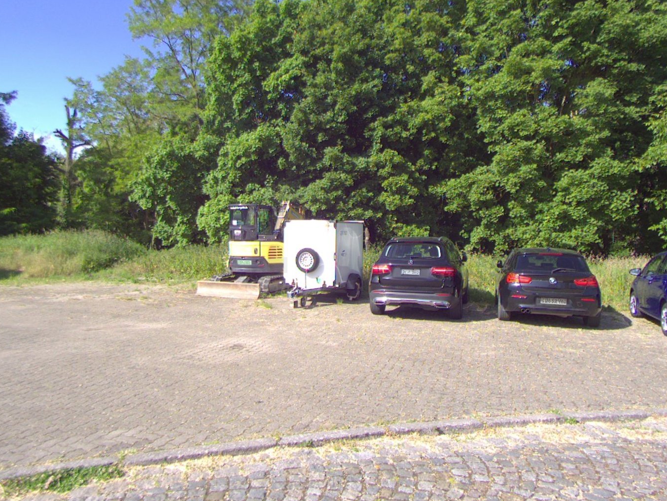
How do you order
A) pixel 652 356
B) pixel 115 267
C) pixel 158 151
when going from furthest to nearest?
pixel 158 151 → pixel 115 267 → pixel 652 356

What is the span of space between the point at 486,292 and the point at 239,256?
22.5 feet

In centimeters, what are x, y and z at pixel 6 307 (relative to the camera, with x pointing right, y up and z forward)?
(-706, -118, 1004)

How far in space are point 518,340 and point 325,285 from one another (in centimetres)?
527

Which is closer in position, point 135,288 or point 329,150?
point 135,288

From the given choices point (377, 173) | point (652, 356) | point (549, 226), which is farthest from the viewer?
point (377, 173)

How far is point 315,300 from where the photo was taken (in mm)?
11969

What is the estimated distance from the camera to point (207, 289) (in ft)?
43.3

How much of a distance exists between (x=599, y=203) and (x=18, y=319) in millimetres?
20427

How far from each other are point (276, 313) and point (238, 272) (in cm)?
487

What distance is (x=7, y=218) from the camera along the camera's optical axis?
2812cm

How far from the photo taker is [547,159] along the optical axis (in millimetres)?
24907

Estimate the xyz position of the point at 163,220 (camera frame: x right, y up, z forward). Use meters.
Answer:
(-10.15, 1.74, 28.28)

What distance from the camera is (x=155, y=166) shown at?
2677cm

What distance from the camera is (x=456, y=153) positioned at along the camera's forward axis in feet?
78.8

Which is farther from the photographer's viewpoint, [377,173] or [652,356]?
[377,173]

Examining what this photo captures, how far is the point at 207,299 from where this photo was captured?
11737 mm

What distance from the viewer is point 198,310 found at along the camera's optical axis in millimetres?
10201

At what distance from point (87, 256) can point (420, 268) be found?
1485 cm

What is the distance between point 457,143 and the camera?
24057mm

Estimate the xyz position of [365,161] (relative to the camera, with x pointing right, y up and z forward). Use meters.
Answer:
(1.49, 4.11, 23.32)

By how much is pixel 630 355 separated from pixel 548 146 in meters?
18.7
